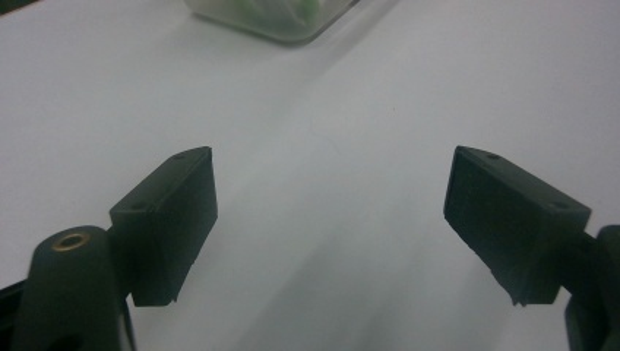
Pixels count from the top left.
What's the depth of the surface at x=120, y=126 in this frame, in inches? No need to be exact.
8
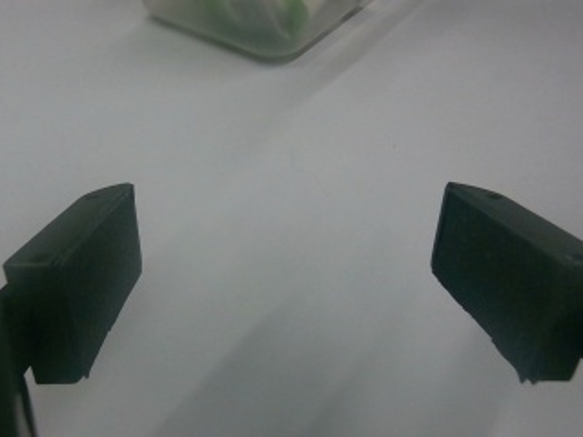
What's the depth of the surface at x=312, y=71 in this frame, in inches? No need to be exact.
9
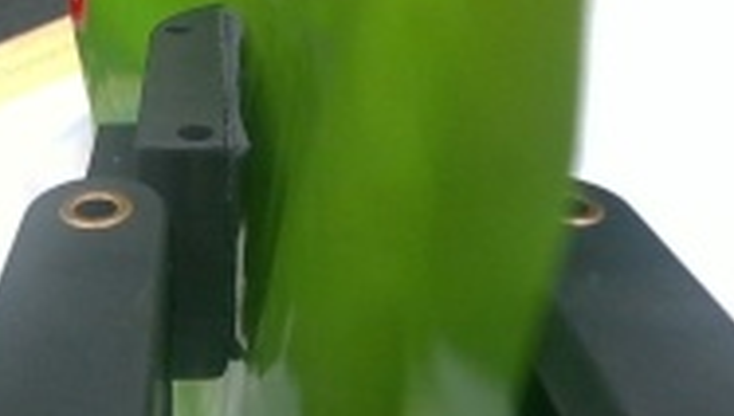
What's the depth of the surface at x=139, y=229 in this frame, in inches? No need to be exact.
3
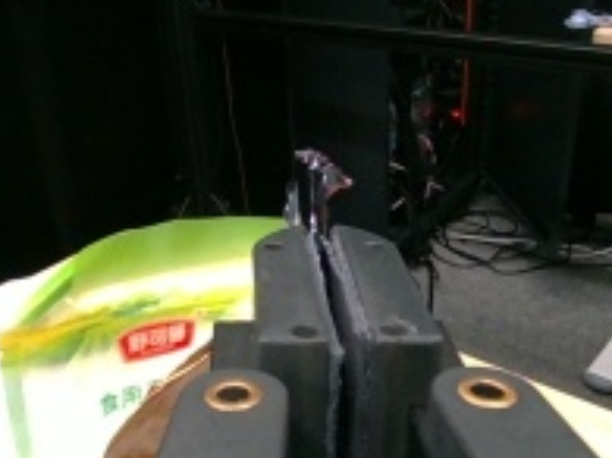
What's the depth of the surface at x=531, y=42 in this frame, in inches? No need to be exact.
44
